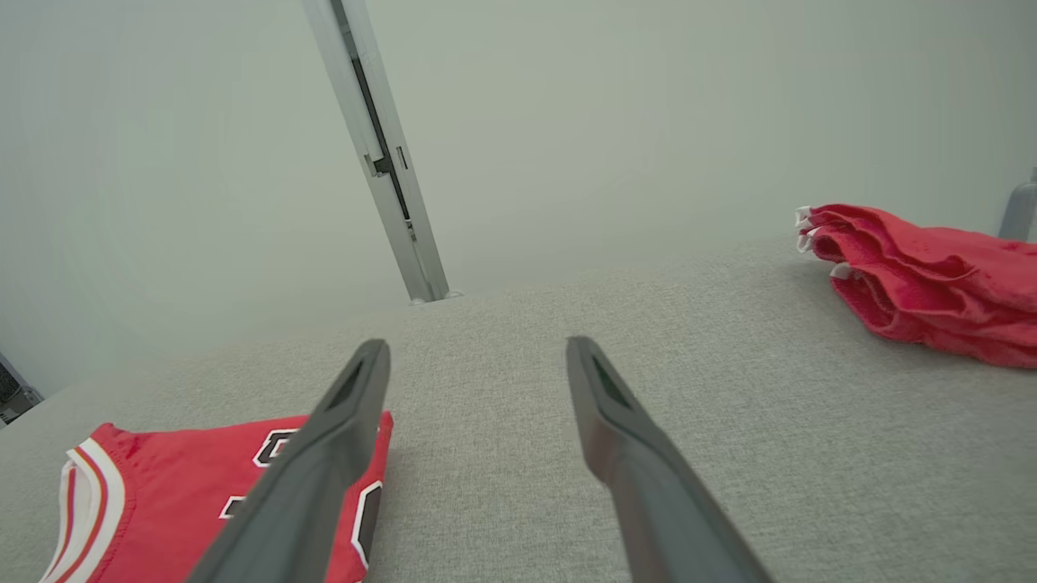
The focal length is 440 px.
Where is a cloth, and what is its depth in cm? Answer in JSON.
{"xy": [935, 285], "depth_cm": 23.0}
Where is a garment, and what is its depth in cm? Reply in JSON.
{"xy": [156, 485], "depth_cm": 25.8}
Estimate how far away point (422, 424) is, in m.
0.300
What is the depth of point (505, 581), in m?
0.200
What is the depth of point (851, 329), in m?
0.282
